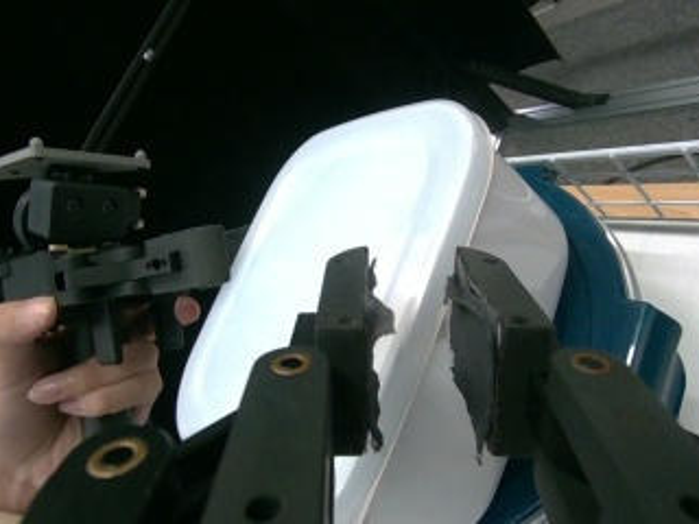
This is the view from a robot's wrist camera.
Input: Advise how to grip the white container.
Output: Grip it gently by its rim.
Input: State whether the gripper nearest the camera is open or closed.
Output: The gripper is open, with a gap between its jaws.
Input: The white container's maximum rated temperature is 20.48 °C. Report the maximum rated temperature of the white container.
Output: 20.48 °C
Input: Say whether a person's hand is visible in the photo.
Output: Yes, a person's hand is visible on the left.
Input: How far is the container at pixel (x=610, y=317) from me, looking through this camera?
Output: About 5.5 in.
